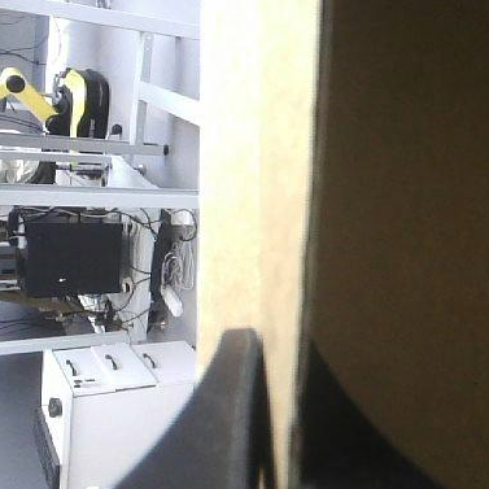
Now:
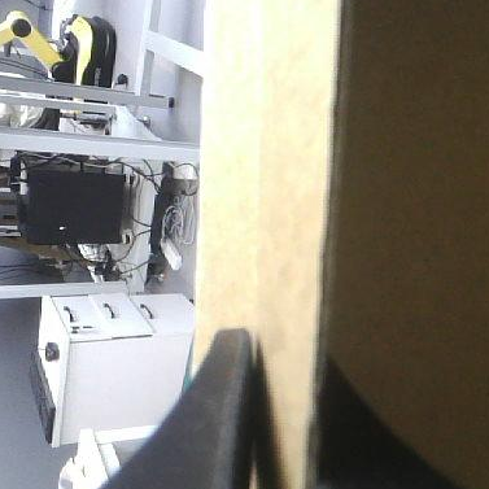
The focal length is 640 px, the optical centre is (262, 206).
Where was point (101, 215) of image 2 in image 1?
[101, 265]
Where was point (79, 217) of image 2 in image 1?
[79, 268]
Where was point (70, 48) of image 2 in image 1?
[64, 101]
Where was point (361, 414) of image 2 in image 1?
on the gripper
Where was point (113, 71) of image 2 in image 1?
[107, 122]
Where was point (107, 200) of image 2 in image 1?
[105, 249]
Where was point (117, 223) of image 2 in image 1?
[116, 272]
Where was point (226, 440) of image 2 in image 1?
on the gripper
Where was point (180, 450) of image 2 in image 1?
on the gripper
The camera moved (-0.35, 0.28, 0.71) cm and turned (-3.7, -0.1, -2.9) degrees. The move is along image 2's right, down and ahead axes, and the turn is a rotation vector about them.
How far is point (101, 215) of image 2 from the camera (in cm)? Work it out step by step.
Match in image 1: (101, 265)
Lens distortion: small
Corrected for the turn = (101, 265) rotated by (3.7, 0.1, 2.9) degrees = (101, 215)
Disparity in x = 101 − 101 = 0 px, too small to triangulate
Depth ≈ 275.5 cm
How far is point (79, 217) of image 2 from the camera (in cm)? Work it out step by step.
Match in image 1: (79, 268)
Lens distortion: small
Corrected for the turn = (79, 268) rotated by (3.7, 0.1, 2.9) degrees = (79, 217)
Disparity in x = 79 − 79 = 0 px, too small to triangulate
Depth ≈ 271.3 cm
